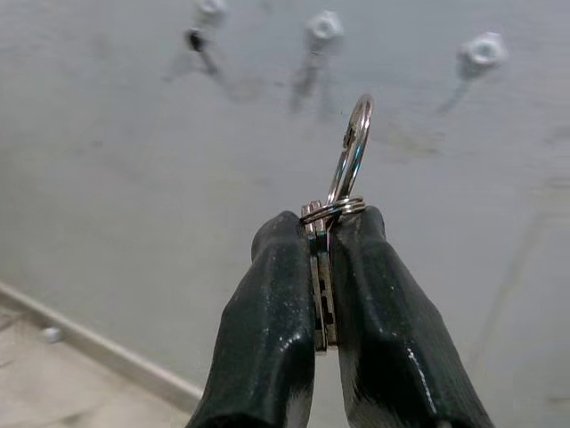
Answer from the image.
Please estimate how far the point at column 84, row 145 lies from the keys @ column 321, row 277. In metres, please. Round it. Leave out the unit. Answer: 0.91
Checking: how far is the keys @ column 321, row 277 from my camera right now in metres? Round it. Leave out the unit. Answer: 0.09
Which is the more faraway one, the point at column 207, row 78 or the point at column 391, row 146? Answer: point at column 207, row 78
